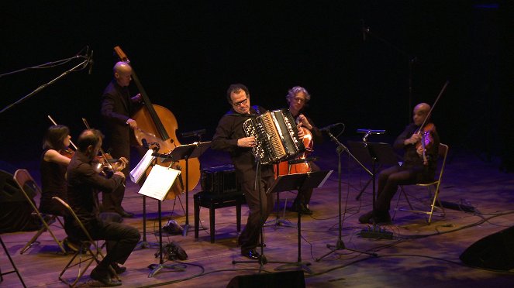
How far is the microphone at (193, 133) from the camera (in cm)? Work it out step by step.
Edges: (181, 135), (206, 131)
Physical size parallel to the image plane ~ 28.4 cm
Size in the image = sqrt((206 - 181)**2 + (135 - 131)**2) = 25 px
Focal length ~ 1360 px
Distance from the camera = focal length * physical size / size in the image = 1360 * 28.4 / 25 = 1545.0 cm
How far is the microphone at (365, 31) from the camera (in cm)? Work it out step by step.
Edges: (363, 19), (365, 41)
Physical size parallel to the image plane ~ 30.2 cm
Size in the image = sqrt((365 - 363)**2 + (41 - 19)**2) = 22 px
Distance from the camera = focal length * physical size / size in the image = 1360 * 30.2 / 22 = 1866.9 cm
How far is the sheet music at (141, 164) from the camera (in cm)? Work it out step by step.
Edges: (153, 149), (131, 181)
Physical size parallel to the image plane ~ 38.4 cm
Size in the image = sqrt((153 - 131)**2 + (181 - 149)**2) = 39 px
Distance from the camera = focal length * physical size / size in the image = 1360 * 38.4 / 39 = 1339.1 cm
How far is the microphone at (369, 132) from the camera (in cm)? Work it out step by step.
Edges: (356, 131), (385, 132)
Physical size parallel to the image plane ~ 33.5 cm
Size in the image = sqrt((385 - 356)**2 + (132 - 131)**2) = 29 px
Distance from the camera = focal length * physical size / size in the image = 1360 * 33.5 / 29 = 1571.0 cm
